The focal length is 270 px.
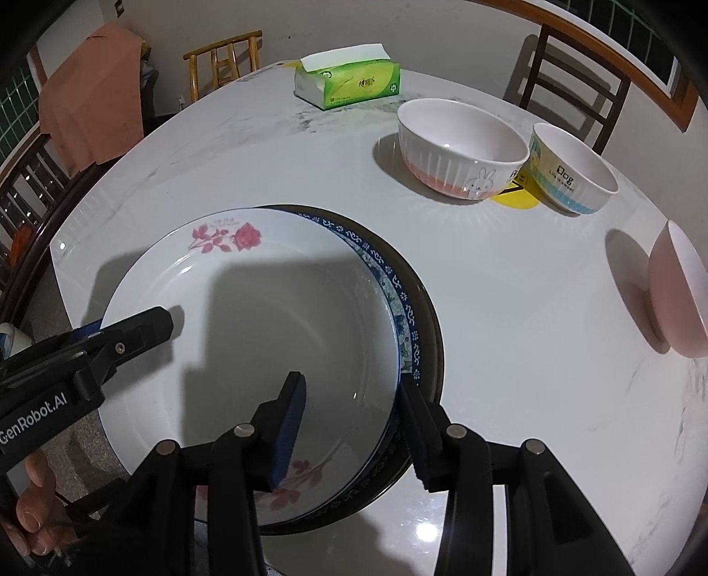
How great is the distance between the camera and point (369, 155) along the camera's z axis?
0.243 metres

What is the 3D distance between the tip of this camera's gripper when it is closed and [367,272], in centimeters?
5.4

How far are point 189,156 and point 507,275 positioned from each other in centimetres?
38.6

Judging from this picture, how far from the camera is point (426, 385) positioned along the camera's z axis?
125 millimetres

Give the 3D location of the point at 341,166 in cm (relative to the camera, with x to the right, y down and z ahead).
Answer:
(-0.7, -13.4, 23.6)

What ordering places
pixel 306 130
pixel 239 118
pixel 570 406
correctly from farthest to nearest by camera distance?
pixel 239 118, pixel 306 130, pixel 570 406

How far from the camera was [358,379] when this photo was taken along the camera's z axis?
12.9 centimetres

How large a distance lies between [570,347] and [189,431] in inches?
10.40

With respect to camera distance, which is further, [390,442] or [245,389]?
[245,389]

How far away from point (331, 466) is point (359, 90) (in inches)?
16.02

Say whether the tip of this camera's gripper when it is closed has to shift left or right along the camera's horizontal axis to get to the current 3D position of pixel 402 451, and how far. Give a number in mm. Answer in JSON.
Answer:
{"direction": "right", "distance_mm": 23}

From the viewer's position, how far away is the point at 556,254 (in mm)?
188

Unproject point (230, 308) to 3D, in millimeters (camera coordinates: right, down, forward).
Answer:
(-74, 1, 158)

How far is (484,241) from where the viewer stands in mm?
192

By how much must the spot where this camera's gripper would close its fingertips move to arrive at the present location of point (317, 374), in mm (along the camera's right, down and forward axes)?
(-18, -1, 11)

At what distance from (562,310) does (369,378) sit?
0.540ft

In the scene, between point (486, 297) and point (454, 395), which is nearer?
point (454, 395)

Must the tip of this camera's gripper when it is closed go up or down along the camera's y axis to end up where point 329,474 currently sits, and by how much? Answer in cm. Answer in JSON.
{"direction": "down", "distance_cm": 3.5}

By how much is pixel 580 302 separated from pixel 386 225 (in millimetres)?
178

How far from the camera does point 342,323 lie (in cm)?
14.2

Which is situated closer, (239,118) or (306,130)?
(306,130)

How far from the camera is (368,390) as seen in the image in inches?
4.68

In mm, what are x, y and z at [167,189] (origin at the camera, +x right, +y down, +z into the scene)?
(-214, -137, 245)

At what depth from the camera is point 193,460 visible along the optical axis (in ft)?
0.211

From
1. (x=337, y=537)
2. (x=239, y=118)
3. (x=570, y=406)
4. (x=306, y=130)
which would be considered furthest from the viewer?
(x=239, y=118)

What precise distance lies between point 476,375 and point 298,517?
12.5 cm

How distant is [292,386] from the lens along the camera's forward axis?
0.342 feet
